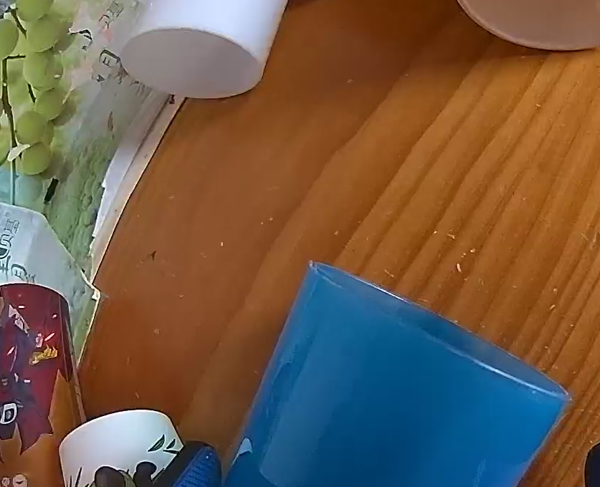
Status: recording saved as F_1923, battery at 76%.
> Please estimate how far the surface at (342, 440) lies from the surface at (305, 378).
0.015 m.
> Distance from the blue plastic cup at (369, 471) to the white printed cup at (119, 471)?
0.097 m.
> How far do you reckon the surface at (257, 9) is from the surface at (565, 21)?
0.114 m.
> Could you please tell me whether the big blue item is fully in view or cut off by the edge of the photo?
It is cut off by the bottom edge of the photo.
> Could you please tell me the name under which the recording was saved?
F_1923
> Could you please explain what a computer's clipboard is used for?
It temporarily holds copied or cut data so that it can be pasted elsewhere.
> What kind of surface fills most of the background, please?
Brown wood with visible grain
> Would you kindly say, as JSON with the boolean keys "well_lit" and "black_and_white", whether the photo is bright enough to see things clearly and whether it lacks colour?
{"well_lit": true, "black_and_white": false}
